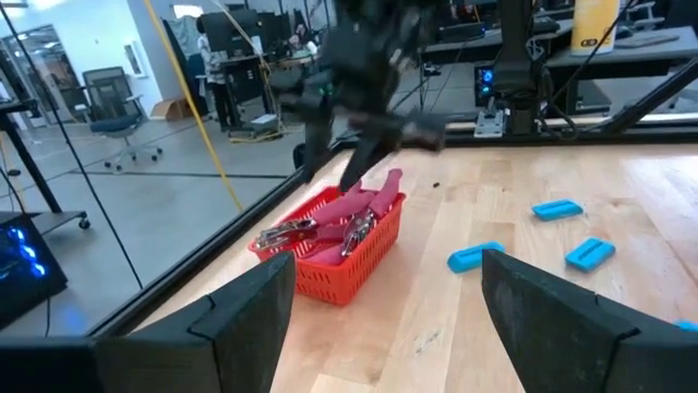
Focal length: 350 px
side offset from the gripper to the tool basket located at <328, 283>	Left by 3.2 cm
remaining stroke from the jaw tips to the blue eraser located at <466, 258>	21.9 cm
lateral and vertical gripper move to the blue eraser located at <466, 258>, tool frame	Right by 10.4 cm; down by 12.1 cm
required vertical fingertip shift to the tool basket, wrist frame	Down by 12.4 cm
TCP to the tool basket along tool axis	17.8 cm
